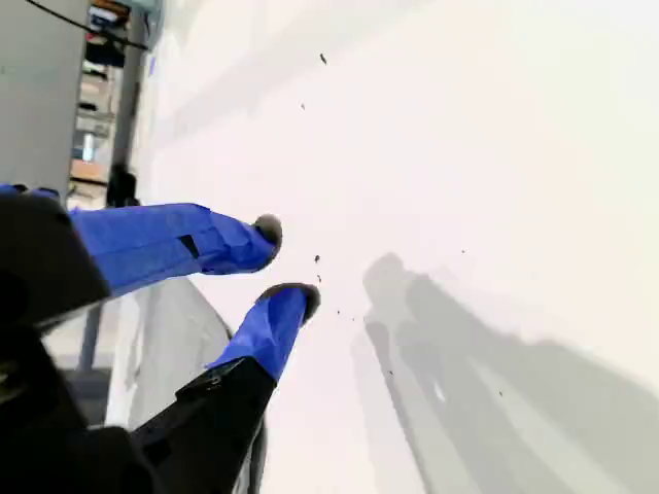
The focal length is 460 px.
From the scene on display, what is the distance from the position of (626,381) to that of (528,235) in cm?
3.5

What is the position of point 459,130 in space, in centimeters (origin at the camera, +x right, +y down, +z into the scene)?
(3.4, -3.2, 12.6)

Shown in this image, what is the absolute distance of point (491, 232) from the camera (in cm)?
11.4

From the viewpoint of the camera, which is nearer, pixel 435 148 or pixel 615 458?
pixel 615 458

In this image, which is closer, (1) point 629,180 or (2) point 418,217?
(1) point 629,180

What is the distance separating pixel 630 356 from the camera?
0.283 feet

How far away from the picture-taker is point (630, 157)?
0.292 feet

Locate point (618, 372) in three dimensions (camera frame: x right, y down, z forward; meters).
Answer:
(0.053, 0.024, 0.088)

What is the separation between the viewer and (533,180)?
0.347ft

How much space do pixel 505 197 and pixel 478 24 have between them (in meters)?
0.049

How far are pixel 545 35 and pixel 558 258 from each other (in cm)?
5.1

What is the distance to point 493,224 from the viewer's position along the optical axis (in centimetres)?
11.4

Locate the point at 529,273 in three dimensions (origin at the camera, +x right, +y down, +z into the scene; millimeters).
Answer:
(44, 6, 105)

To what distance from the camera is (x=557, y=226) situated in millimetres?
100

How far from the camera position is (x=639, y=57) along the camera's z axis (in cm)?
8.9

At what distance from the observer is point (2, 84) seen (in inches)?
21.33

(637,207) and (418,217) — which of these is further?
(418,217)

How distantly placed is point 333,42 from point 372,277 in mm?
101

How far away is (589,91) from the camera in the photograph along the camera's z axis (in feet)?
0.318

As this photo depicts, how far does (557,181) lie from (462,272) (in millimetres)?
32
